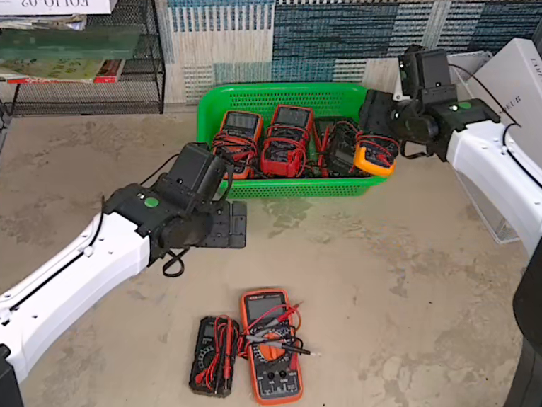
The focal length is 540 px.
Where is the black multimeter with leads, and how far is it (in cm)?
(218, 338), 85.5 cm
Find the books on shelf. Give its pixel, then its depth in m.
(17, 54), 0.942 m
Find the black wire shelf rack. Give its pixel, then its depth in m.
(113, 64), 1.061 m
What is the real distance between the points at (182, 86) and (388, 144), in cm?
52.1
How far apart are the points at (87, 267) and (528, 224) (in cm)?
44.1
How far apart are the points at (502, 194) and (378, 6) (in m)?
0.607
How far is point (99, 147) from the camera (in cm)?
117.1
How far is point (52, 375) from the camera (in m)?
0.853
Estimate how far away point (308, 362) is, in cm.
86.7
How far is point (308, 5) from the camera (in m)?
1.072
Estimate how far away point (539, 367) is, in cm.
56.4
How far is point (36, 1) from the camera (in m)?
0.804
